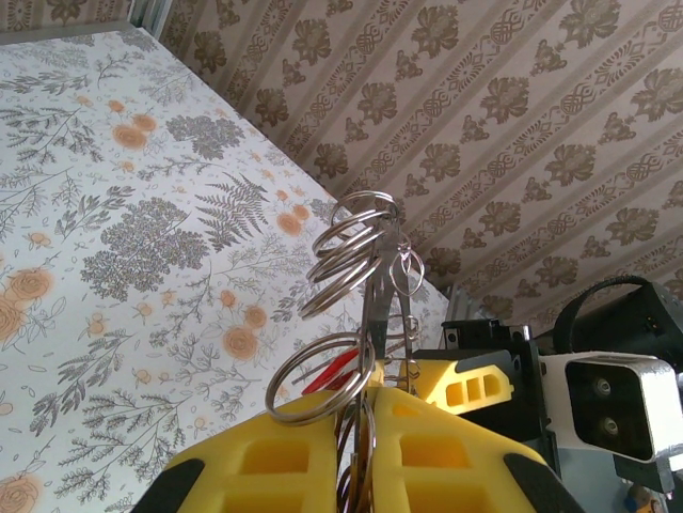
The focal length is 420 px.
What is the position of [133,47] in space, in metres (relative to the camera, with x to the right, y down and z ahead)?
(-0.328, -0.325, 0.639)

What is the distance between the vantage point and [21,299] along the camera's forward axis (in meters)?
0.360

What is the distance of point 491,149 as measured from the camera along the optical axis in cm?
65.2

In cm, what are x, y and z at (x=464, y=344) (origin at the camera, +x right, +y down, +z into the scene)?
(7.7, 5.6, 26.8)

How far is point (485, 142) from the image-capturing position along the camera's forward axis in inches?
25.60

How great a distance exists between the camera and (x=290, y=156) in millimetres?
781

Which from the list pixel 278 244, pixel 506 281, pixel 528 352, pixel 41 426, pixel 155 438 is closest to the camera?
pixel 528 352

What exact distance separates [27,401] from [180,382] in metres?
0.120

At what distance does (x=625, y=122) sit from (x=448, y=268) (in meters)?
0.361

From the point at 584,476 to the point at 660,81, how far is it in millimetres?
615

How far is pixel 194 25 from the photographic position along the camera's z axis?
27.92 inches

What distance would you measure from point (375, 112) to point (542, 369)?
54.1 cm

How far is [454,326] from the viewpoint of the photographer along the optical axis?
0.276 m

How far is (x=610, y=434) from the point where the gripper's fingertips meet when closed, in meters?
0.167

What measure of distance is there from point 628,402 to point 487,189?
1.781ft

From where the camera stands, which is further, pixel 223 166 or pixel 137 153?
pixel 223 166

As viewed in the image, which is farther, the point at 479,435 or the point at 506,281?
the point at 506,281

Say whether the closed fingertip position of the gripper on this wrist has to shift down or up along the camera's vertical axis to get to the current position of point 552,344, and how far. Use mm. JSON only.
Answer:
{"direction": "down", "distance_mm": 28}

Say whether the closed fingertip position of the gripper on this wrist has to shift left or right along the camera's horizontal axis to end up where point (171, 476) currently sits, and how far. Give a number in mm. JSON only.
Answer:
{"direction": "left", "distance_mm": 27}

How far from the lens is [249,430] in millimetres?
73

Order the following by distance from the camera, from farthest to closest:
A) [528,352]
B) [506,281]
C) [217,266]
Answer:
[506,281] → [217,266] → [528,352]

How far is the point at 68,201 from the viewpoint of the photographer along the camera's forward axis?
1.430 feet

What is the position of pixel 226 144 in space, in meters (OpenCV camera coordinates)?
(-0.183, -0.173, 0.640)

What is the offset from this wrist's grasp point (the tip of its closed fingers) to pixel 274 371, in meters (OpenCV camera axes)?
(-0.081, 0.094, 0.374)

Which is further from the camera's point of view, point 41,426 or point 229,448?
point 41,426

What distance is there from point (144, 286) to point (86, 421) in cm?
14.1

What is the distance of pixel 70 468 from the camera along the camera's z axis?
0.316 m
